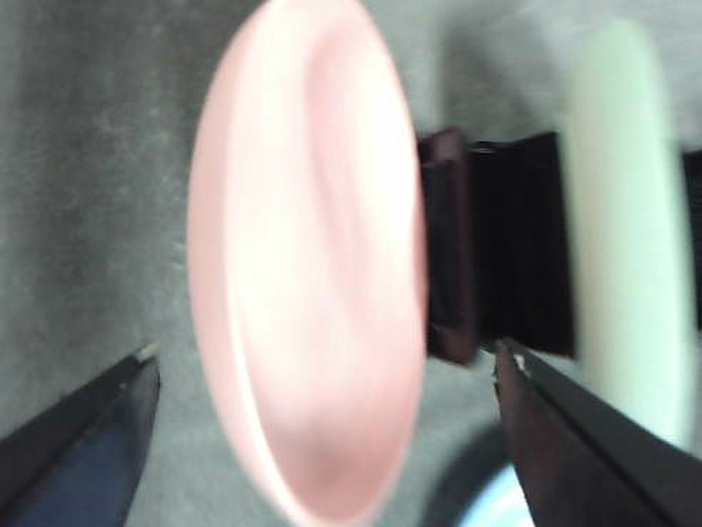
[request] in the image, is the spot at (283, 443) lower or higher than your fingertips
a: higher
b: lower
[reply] b
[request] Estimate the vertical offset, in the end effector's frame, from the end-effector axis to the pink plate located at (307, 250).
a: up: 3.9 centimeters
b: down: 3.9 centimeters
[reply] b
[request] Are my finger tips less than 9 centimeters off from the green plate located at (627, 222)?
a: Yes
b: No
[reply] b
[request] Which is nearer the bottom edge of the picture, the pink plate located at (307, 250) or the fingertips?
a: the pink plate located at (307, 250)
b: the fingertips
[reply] b
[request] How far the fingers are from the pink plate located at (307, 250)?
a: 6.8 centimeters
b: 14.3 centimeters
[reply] b
